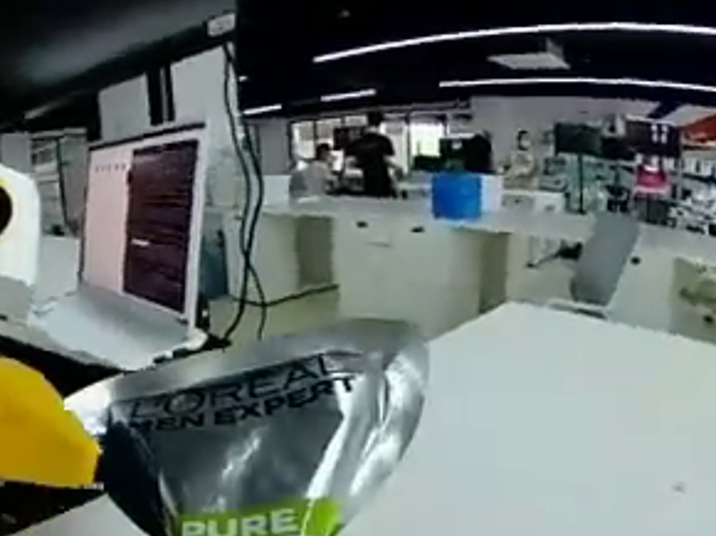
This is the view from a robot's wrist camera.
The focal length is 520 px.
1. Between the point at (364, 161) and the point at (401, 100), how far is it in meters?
Roughly 1.58 m in a straight line.
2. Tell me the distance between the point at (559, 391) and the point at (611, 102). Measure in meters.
Roughly 5.66 m in a straight line.
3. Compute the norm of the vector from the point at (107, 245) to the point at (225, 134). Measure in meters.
roughly 3.69 m
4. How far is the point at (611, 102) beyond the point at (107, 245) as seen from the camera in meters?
4.58 m more distance.
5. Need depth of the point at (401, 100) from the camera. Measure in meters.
The point at (401, 100) sits about 5.80 m away.
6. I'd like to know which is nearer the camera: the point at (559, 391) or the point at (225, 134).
The point at (559, 391) is closer to the camera.
